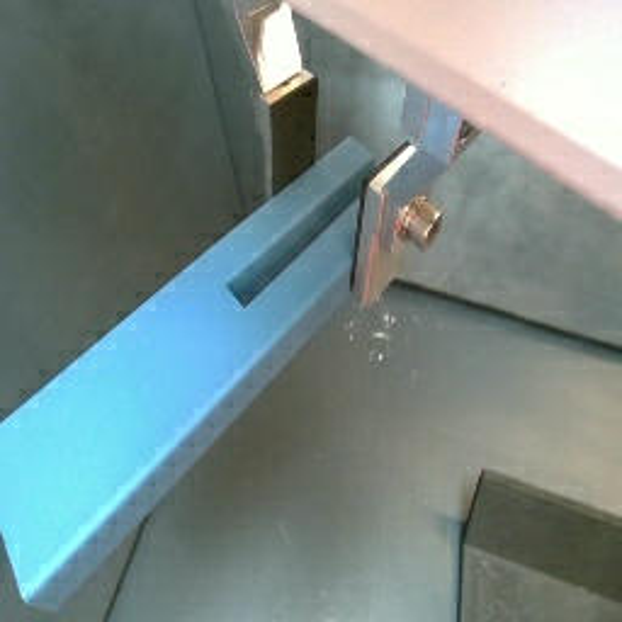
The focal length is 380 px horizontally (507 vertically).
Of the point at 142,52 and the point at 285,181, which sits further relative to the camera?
the point at 142,52

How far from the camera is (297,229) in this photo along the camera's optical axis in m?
0.152

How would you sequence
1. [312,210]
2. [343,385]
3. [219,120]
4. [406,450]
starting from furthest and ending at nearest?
1. [219,120]
2. [343,385]
3. [406,450]
4. [312,210]

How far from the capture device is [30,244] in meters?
0.219

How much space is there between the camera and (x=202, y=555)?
247mm

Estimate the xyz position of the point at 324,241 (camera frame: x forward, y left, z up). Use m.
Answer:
(0.147, -0.008, 0.021)

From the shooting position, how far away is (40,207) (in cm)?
22.4

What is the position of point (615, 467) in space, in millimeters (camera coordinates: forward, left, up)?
(275, -228, -84)

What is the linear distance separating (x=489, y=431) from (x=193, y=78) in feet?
1.051

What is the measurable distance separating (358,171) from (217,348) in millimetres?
88

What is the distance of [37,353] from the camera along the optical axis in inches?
8.49

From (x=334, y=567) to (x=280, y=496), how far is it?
0.049m

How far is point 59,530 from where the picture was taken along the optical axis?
0.320ft

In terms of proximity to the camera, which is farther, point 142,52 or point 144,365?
point 142,52

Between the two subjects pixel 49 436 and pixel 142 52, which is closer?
pixel 49 436

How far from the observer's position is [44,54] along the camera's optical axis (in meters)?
0.235

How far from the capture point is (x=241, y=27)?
0.413 feet

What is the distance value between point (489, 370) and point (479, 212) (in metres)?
0.098

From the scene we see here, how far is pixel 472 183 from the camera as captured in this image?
311 millimetres

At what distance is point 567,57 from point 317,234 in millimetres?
107

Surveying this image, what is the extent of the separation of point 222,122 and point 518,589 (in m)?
0.347

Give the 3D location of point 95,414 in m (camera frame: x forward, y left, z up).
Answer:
(0.112, 0.061, -0.022)

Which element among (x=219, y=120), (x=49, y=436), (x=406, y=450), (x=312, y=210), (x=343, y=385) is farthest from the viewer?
(x=219, y=120)
